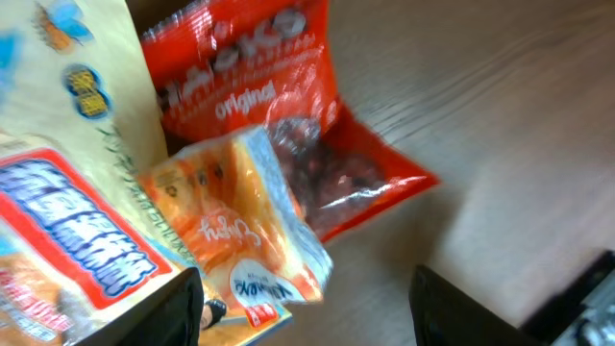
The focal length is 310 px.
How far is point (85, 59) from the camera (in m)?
0.123
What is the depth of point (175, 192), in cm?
12.2
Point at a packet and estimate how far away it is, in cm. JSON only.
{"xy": [216, 188], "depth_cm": 11.3}
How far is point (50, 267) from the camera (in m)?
0.144
